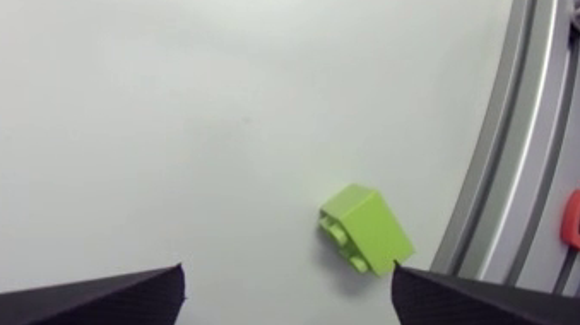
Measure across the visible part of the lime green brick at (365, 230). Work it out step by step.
Real size ≈ 2.6 cm
Endpoints: (339, 250), (391, 211)
Size in the image = √((391 - 339)² + (250 - 211)²) = 65 px
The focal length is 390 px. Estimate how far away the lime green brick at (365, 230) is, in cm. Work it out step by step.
Distance from the camera = focal length · real size / size in the image = 390 · 2.6 / 65 = 15.6 cm
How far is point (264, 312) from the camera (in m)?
0.174
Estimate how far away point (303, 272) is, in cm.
17.6
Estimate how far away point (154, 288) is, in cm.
8.8
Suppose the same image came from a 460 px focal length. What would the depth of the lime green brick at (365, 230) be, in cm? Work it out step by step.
Distance from the camera = focal length · real size / size in the image = 460 · 2.6 / 65 = 18.4 cm
